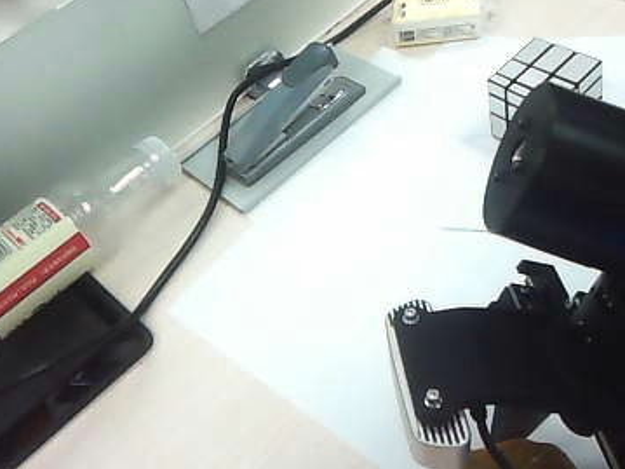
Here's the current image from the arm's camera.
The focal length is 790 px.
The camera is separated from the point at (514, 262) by 526 millimeters.
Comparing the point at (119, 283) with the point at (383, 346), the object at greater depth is the point at (119, 283).
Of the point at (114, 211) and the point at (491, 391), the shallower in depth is the point at (491, 391).
